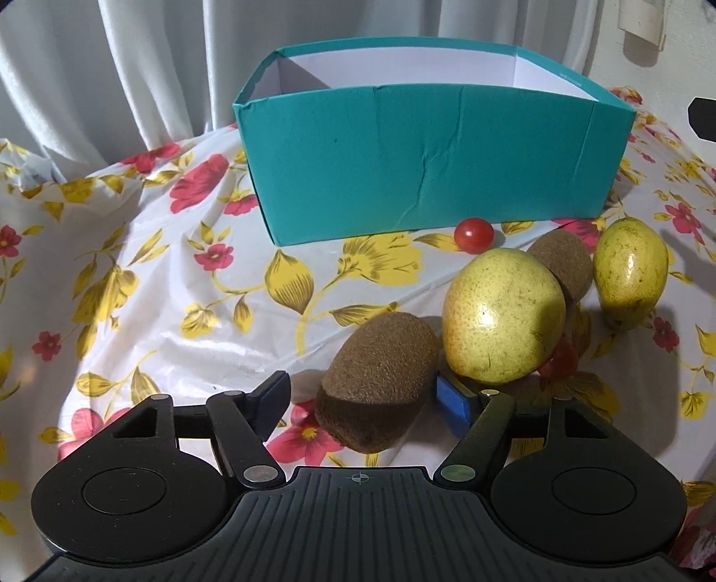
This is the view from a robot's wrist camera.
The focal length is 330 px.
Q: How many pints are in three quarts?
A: There are six pints in three quarts.
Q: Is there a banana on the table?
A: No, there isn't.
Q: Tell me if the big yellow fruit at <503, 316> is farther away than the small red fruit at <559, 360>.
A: No.
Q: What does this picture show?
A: It shows a black gripper near some fruit on a flowery tablecloth, with an open teal box behind.
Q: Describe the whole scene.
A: Several pieces of fruit, some yellow, some brown and some small and red, lie on a floral tablecloth in front of an open box. A black gripper reaches in from the bottom of the view, with a brown fruit near its fingers. Pale curtains hang in the background.
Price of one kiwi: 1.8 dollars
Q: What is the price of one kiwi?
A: One kiwi costs 1.8 dollars.
